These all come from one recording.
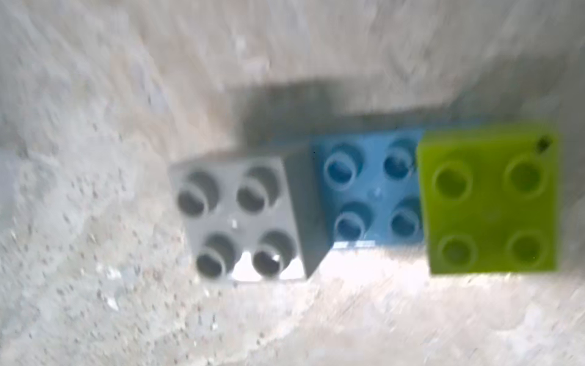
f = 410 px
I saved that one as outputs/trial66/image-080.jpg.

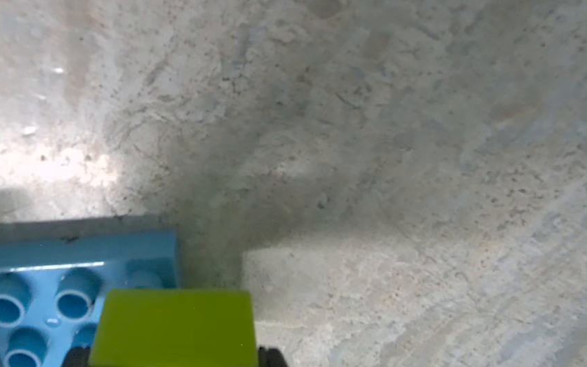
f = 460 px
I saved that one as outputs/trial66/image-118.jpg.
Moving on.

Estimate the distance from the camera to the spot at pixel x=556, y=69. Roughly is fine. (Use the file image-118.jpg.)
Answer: 111 millimetres
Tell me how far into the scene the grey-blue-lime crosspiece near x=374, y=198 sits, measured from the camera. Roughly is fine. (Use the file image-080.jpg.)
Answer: 117 millimetres
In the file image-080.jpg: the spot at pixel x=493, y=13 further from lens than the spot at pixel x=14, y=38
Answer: no
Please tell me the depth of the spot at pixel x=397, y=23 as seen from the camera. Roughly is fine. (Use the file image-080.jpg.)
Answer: 113 millimetres
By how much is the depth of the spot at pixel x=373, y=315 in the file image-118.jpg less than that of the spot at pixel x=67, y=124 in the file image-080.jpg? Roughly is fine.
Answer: 26 millimetres
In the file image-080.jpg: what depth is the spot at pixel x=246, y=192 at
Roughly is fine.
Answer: 110 millimetres
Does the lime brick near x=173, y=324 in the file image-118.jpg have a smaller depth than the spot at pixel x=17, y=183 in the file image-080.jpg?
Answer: yes
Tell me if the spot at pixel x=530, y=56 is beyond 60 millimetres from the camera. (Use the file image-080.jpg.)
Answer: yes
